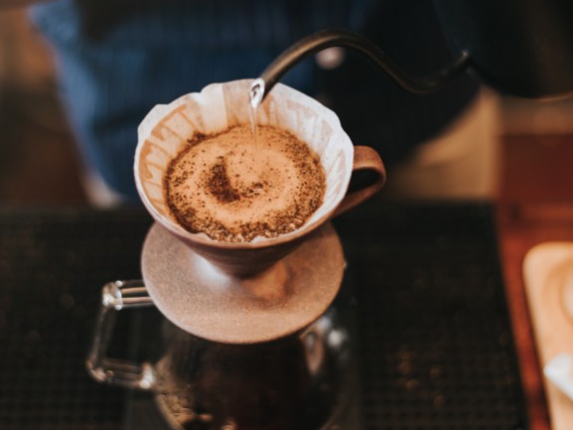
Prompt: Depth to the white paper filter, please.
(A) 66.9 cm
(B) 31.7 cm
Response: (A)

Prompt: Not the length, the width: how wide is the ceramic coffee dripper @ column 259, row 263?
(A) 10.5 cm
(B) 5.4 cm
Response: (A)

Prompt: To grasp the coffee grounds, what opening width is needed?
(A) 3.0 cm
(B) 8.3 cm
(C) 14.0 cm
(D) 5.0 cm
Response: (B)

